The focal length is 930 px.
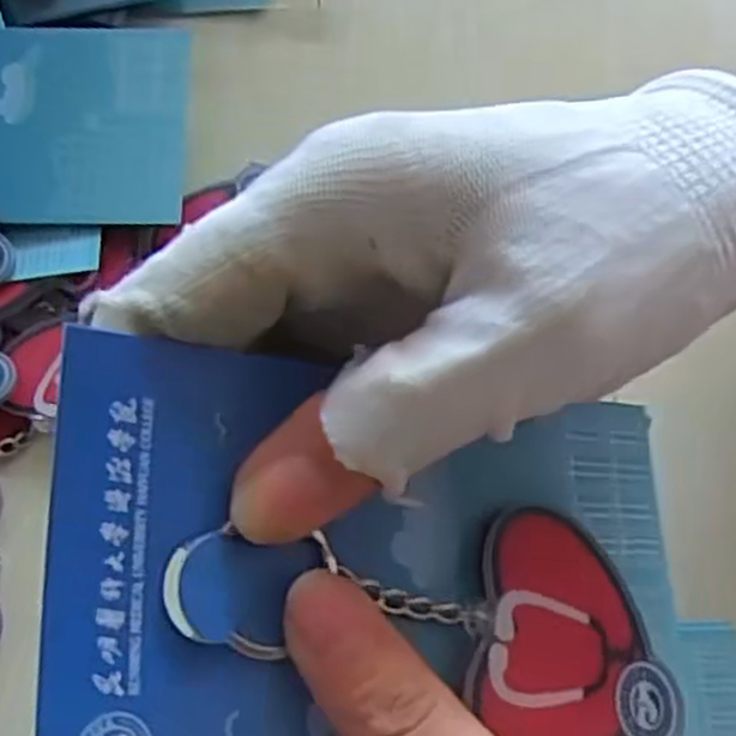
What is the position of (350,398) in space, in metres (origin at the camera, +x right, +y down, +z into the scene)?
(-0.003, 0.005, 0.145)

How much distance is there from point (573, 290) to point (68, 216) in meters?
0.237

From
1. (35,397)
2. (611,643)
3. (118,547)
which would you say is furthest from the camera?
(35,397)

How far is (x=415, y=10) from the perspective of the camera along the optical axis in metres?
0.382

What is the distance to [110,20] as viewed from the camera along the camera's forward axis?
0.387 meters

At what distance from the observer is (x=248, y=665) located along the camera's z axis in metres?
0.148

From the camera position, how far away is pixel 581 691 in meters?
0.177

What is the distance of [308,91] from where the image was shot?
0.371 meters

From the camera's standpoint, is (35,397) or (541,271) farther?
(35,397)

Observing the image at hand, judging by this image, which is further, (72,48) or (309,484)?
(72,48)

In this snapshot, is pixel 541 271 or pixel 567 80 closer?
pixel 541 271

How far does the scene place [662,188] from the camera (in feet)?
0.505

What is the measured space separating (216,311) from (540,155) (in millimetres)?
58

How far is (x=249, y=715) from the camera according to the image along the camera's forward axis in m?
0.148

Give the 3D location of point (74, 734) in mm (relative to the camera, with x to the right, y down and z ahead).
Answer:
(-43, 54, 132)

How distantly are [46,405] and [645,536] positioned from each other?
198 millimetres

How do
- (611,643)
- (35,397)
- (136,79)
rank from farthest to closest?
(136,79) > (35,397) > (611,643)

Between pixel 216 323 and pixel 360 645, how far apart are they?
5.7cm

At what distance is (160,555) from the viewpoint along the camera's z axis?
0.145m

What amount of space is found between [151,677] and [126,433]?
3.8cm

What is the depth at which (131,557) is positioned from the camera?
0.142 m

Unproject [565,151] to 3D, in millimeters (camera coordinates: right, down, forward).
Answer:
(32, -35, 154)

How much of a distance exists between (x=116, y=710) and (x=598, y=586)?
9.9 centimetres
